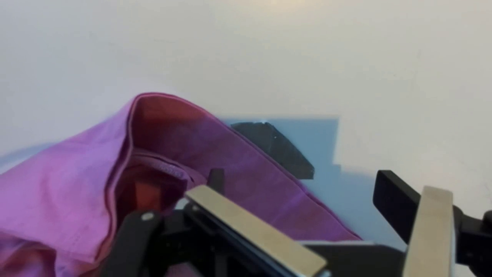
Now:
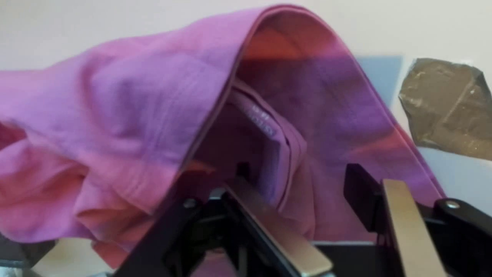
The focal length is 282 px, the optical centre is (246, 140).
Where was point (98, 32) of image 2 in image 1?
[13, 147]
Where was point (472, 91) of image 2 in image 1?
[275, 137]
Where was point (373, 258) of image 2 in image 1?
on the gripper
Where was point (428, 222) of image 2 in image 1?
on the gripper
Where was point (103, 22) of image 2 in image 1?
[16, 140]
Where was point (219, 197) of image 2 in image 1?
on the gripper
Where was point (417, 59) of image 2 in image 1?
[232, 124]
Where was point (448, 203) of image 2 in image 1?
on the gripper
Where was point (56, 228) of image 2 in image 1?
out of view
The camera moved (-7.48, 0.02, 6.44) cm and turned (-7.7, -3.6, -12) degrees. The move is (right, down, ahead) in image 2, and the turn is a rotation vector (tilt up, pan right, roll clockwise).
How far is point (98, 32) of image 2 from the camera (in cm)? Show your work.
In image 1: (13, 147)
Lens distortion: small
Without the rotation = (13, 147) rotated by (7.7, 3.6, 12) degrees = (45, 64)
Shift in x = 45 - 98 = -53 px
Pixels from centre = 45 - 246 = -201 px
Depth = (focal length * move right - pixels from centre * move ahead) / shift = (282 * (-7.48) - (-201) * 6.44) / (-53) = (-2109.36 - (-1294.44)) / (-53) = -814.92 / (-53) = 15.4 cm
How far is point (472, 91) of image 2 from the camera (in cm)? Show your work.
In image 1: (275, 137)
Lens distortion: small
Without the rotation = (275, 137) rotated by (7.7, 3.6, 12) degrees = (297, 107)
Shift in x = 297 - 472 = -175 px
Pixels from centre = 297 - 246 = 51 px
Depth = (focal length * move right - pixels from centre * move ahead) / shift = (282 * (-7.48) - 51 * 6.44) / (-175) = (-2109.36 - 328.44) / (-175) = -2437.8 / (-175) = 13.9 cm
